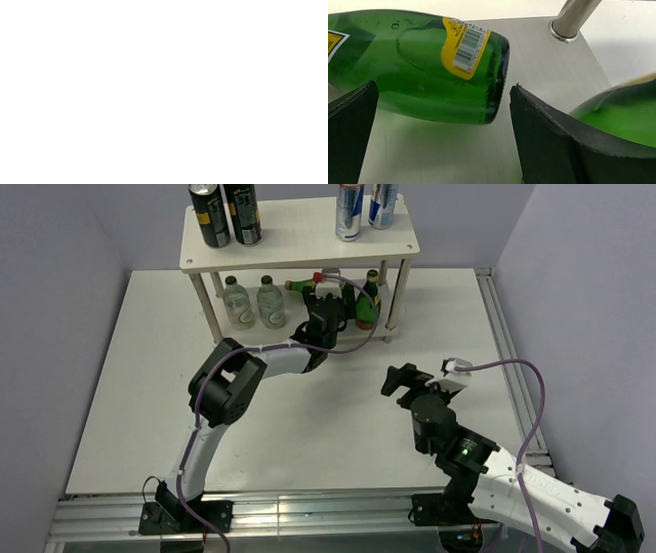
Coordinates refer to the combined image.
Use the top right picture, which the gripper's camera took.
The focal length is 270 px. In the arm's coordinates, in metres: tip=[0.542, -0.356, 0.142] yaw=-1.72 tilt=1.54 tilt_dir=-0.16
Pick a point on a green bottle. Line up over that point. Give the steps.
Green bottle: pixel (400, 64)
Where the gripper would land: (442, 90)
Error right in the picture ≈ -0.024 m
Error up in the picture ≈ 0.007 m
Picture right, in the arm's axes = (cos(yaw), sin(yaw)) = (cos(-1.72), sin(-1.72)) = (-0.149, -0.989)
Picture up, in the arm's axes = (-sin(yaw), cos(yaw)) = (0.989, -0.149)
Move = error right × picture right + error up × picture up = -0.024 × (-0.149, -0.989) + 0.007 × (0.989, -0.149) = (0.010, 0.023) m
New position = tip + move = (0.542, -0.356) + (0.010, 0.023) = (0.552, -0.333) m
Distance to move = √(0.010² + 0.023²) = 0.025 m
Lined up before the move (within 0.02 m)? 0.025 ≥ 0.02, so no
